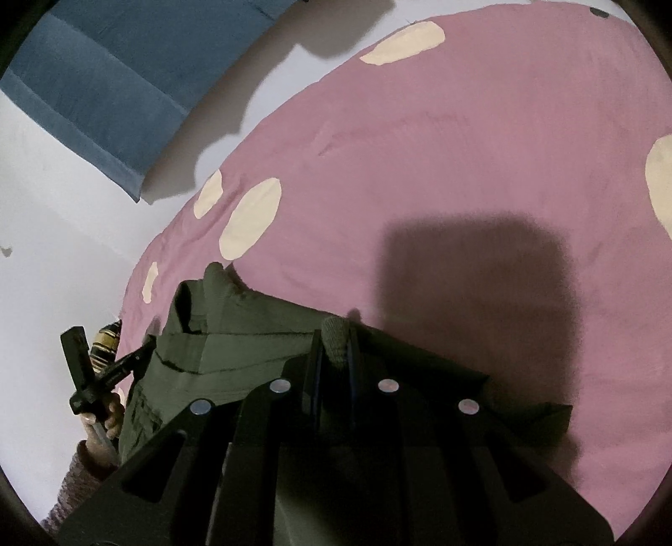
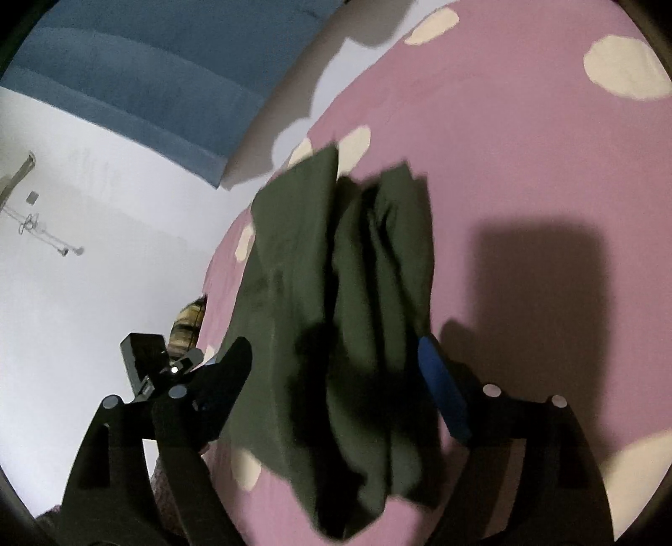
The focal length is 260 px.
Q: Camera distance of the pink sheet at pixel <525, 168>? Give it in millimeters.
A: ~114 mm
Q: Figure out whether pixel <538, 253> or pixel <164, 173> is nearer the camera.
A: pixel <538, 253>
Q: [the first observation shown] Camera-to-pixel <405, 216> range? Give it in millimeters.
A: ~134 mm
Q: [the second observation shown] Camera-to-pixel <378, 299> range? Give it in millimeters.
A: ~157 mm
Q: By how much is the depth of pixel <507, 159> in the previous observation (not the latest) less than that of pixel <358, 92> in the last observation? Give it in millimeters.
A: 234 mm
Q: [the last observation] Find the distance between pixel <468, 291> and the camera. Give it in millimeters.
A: ~132 mm
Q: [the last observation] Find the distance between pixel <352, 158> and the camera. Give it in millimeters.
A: ~292 mm
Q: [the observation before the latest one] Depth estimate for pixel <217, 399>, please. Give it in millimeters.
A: ~157 mm
